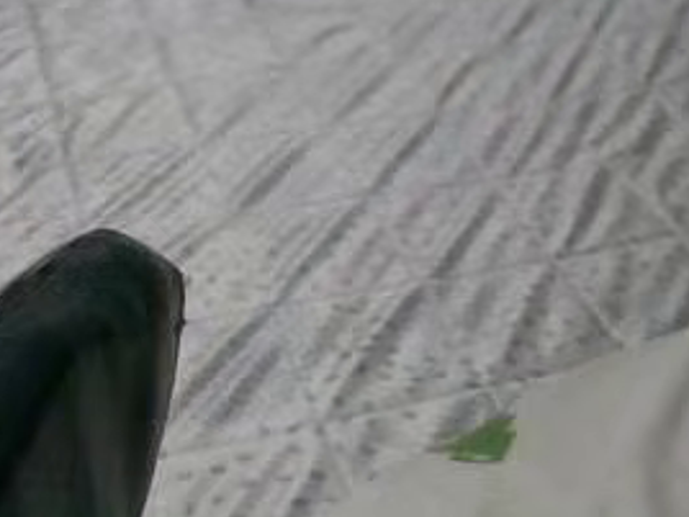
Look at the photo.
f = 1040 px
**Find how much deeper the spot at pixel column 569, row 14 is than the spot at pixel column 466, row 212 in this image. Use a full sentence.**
In this image, the spot at pixel column 569, row 14 is behind the spot at pixel column 466, row 212 by roughly 24.1cm.

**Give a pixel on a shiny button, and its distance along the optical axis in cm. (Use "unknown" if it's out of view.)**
unknown

